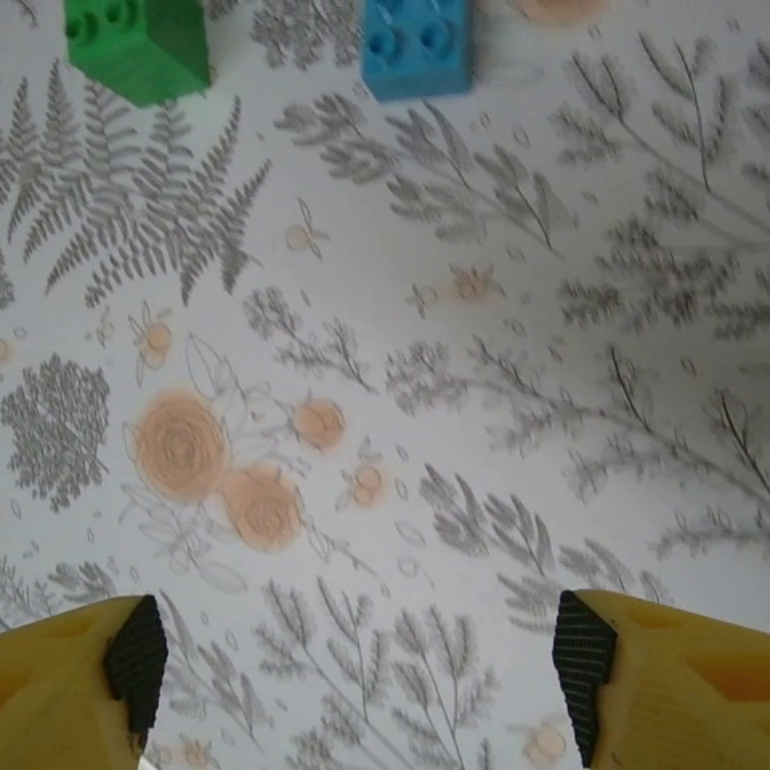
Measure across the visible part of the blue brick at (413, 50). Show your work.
True size ≈ 3.2 cm
Opposite edges: (361, 50), (469, 50)
Apparent size = 469 − 361 = 108 px
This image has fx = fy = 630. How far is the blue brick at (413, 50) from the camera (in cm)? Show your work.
Distance from the camera = focal length × true size ÷ apparent size = 630 × 3.2 ÷ 108 = 18.7 cm
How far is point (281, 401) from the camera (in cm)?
22.4
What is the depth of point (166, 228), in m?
0.240
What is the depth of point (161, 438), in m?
0.241
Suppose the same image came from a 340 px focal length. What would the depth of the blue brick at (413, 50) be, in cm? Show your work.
Distance from the camera = focal length × true size ÷ apparent size = 340 × 3.2 ÷ 108 = 10.1 cm
